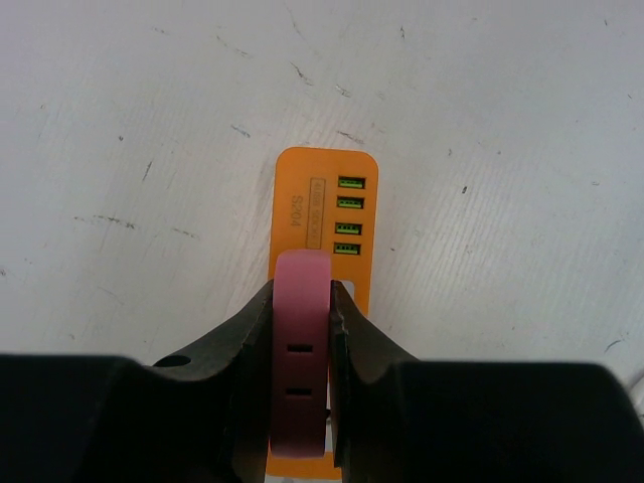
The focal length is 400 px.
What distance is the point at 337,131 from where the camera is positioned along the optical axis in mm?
215

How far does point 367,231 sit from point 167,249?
0.361ft

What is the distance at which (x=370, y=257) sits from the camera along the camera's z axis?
186mm

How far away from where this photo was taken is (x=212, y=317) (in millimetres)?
216

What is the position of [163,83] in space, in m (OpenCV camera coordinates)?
(-0.086, -0.089, 0.213)

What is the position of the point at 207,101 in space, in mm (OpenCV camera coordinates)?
(-62, -80, 213)

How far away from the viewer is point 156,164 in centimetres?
21.3

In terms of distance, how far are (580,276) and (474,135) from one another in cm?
9.9

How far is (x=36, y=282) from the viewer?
0.700ft

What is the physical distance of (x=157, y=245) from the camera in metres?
0.21

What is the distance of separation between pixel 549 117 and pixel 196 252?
20.9 centimetres

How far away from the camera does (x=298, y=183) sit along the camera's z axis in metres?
0.18

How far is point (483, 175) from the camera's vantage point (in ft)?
0.71

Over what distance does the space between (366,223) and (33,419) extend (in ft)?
0.54

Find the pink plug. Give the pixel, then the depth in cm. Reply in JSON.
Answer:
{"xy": [300, 352], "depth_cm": 11.7}
